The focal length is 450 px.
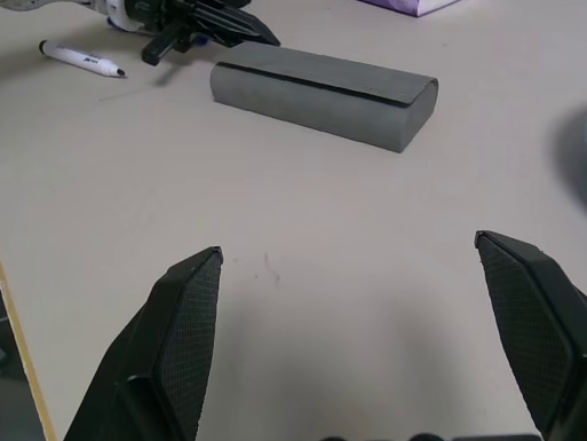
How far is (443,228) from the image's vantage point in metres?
0.237

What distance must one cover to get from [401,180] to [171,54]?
276 mm

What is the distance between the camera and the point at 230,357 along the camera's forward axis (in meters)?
0.191

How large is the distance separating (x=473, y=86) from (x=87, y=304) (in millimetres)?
306

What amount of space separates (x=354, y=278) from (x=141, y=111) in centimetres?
23.1

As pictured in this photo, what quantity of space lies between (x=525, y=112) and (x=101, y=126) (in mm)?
310

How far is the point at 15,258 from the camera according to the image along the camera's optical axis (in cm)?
24.9

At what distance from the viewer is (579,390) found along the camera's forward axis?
77mm

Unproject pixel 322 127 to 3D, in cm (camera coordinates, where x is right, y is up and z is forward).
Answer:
(2.0, 6.4, 31.3)

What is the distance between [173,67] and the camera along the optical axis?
1.344ft

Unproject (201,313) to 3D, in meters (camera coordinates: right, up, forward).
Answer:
(-0.022, -0.022, 0.109)

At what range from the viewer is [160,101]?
1.196ft

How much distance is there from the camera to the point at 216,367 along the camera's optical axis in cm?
18.9

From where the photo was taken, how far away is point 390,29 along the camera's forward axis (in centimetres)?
43.7

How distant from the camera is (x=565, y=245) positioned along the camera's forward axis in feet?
0.723

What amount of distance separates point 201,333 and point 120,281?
0.458 ft

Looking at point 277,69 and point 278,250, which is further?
point 277,69

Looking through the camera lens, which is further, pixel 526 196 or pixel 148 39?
pixel 148 39

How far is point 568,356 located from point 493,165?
21.7 centimetres

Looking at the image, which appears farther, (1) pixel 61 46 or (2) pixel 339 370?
(1) pixel 61 46

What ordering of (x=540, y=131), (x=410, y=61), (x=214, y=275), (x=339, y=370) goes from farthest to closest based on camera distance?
(x=410, y=61) → (x=540, y=131) → (x=339, y=370) → (x=214, y=275)

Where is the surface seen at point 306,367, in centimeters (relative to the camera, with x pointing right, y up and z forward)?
(0.5, -6.1, 18.5)

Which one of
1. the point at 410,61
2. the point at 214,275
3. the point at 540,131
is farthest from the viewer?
the point at 410,61
